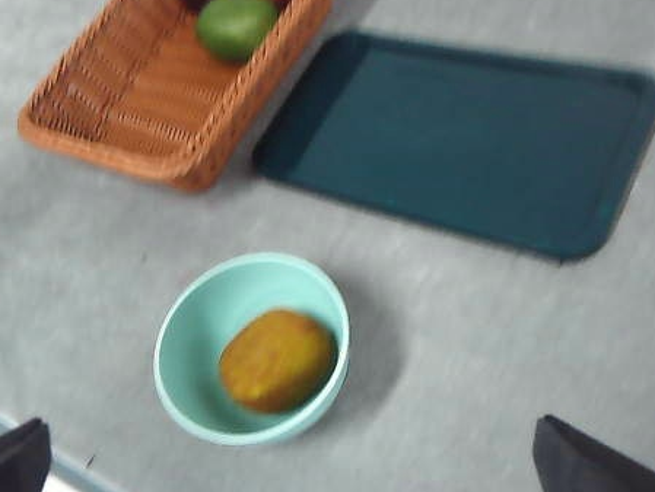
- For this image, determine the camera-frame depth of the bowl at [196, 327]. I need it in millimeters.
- It's roughly 433 mm from the lens.
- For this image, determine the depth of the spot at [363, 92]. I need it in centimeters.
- Somewhere near 53.5 cm.
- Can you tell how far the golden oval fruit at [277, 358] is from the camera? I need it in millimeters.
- Approximately 391 mm.
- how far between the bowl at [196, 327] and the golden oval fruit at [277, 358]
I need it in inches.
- Around 2.9 in, point to point.
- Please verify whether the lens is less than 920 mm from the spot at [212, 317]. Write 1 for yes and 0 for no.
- 1
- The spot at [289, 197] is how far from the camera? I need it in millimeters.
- Maybe 504 mm.
